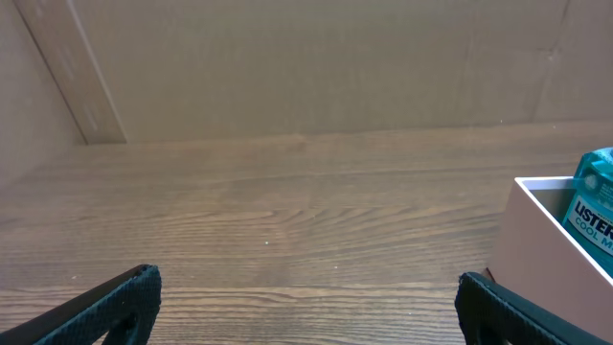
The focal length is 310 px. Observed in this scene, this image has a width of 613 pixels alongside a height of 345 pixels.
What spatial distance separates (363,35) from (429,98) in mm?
167

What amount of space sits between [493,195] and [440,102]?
0.234 metres

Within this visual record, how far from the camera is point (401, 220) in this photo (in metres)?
0.370

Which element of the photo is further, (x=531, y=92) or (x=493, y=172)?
(x=531, y=92)

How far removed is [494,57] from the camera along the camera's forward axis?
0.525 metres

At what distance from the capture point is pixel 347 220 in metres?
0.377

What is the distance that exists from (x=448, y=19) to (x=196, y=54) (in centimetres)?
42.5

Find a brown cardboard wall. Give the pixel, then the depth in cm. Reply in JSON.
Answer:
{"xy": [306, 66], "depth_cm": 54.4}

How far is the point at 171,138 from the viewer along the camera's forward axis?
2.061 ft

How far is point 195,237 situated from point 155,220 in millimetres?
76

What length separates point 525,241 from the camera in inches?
8.96

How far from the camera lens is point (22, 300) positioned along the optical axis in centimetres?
30.8

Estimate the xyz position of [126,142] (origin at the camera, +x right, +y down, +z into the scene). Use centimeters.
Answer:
(-37.3, -6.4, 63.8)

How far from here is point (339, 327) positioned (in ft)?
0.849

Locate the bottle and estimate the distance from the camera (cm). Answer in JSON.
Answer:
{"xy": [597, 207], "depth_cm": 21.5}

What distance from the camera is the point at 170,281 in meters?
0.315

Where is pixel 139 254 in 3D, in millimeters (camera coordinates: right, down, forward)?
(-192, 92, 353)

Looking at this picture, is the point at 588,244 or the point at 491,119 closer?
the point at 588,244

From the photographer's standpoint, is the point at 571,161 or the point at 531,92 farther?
the point at 531,92
